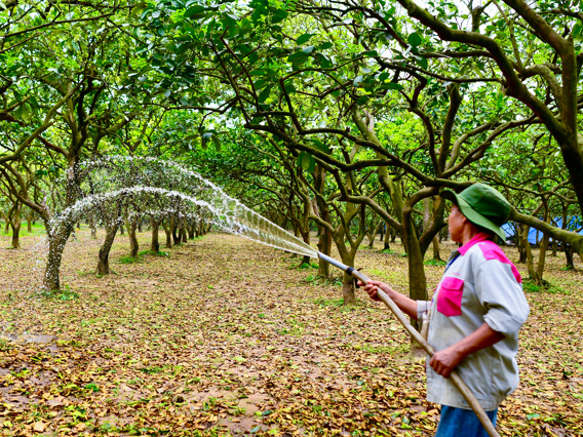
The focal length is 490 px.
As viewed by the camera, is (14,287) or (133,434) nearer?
(133,434)

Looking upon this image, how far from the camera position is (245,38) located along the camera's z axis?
495cm

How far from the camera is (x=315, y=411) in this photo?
6082mm

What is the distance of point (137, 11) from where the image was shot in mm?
6680

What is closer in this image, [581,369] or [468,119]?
[581,369]

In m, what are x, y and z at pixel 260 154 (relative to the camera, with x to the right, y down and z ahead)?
(-0.99, -1.94, 14.55)

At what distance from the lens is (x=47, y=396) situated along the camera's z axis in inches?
232

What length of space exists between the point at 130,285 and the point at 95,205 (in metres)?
3.33

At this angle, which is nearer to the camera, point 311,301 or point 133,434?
point 133,434

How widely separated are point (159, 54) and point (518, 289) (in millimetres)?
3491

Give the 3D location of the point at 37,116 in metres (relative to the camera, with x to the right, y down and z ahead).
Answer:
(-4.93, -1.98, 8.80)

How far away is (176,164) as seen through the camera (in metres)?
16.1

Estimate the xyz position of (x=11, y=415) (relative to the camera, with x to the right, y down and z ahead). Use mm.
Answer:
(-3167, 2235, 5259)

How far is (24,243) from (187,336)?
86.0 ft

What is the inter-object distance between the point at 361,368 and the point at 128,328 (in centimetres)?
467

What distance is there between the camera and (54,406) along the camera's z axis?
5645 mm

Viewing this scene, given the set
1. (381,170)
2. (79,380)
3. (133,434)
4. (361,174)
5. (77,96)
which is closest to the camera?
(133,434)

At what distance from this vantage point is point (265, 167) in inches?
717

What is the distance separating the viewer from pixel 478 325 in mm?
2890

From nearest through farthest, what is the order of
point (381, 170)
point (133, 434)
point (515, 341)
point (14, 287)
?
point (515, 341) < point (133, 434) < point (381, 170) < point (14, 287)

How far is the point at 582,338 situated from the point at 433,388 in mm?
9731

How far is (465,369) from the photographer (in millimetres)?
2899

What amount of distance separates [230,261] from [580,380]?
65.7 ft
